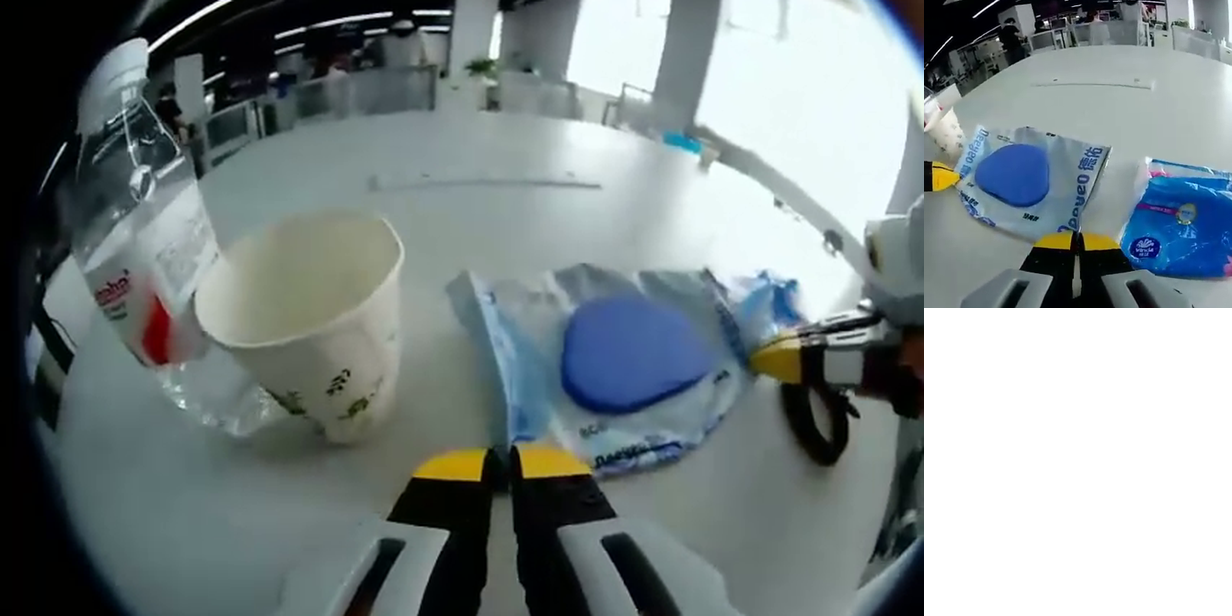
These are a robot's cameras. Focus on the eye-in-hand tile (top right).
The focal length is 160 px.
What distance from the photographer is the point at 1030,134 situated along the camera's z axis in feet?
0.670

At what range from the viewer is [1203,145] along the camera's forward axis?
0.525 ft

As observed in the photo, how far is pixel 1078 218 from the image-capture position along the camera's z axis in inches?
4.92

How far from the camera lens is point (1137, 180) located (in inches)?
5.82

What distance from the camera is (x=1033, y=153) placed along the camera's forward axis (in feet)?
0.592

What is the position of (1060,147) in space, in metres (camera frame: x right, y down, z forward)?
(-0.018, -0.007, 0.174)

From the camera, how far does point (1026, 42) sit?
8.755 ft

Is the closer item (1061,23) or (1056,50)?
(1056,50)

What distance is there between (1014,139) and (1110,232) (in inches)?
6.49

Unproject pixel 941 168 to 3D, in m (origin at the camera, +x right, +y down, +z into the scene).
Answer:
(-0.186, 0.017, 0.163)

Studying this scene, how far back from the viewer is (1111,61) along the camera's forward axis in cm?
45.6

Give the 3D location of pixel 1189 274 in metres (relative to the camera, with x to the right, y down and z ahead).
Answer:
(0.084, 0.088, 0.073)

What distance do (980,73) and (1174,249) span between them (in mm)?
5298

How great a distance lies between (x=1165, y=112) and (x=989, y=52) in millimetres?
5211

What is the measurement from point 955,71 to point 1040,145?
5.479m

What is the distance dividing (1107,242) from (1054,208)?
0.058 meters

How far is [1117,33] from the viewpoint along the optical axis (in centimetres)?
105.3

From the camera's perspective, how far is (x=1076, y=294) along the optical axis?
0.083 metres

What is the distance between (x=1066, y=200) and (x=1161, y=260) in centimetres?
9.3

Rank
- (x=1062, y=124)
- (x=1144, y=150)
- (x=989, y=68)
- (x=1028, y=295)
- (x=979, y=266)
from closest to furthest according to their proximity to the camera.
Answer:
1. (x=1028, y=295)
2. (x=979, y=266)
3. (x=1144, y=150)
4. (x=1062, y=124)
5. (x=989, y=68)

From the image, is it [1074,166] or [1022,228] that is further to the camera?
[1074,166]

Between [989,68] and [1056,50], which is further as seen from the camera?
[989,68]

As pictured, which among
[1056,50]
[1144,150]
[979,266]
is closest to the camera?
[979,266]
